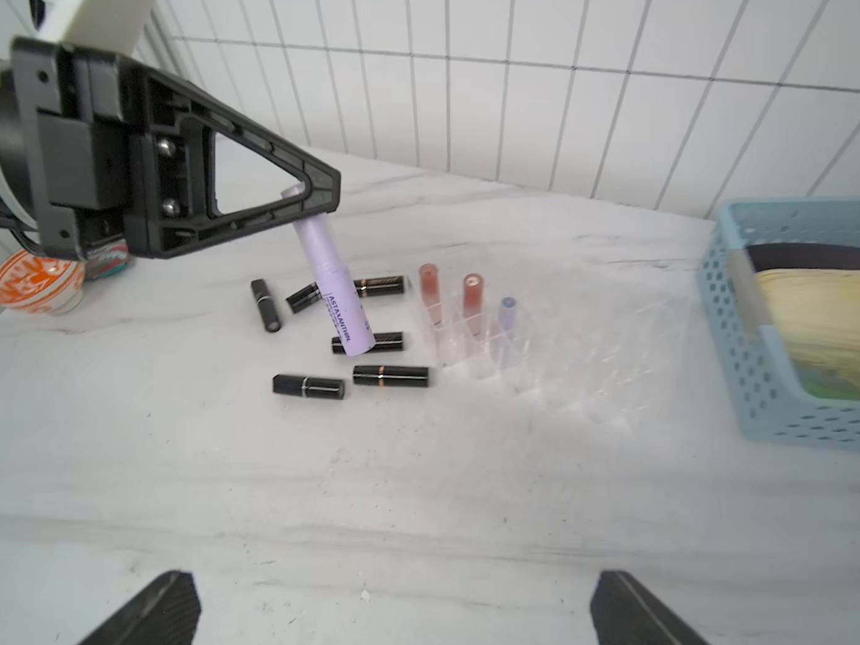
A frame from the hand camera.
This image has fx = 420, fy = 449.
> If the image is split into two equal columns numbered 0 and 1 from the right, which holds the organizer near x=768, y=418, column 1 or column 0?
Column 0.
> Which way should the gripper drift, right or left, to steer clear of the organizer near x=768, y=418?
Left.
